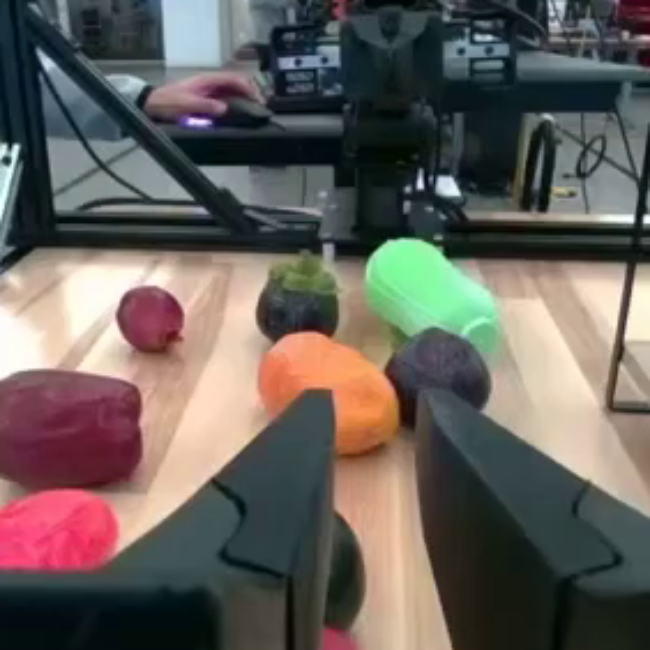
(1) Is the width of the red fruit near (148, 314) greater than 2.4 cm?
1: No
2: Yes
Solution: 2
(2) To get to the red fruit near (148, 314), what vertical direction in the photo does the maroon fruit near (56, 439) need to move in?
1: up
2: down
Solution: 1
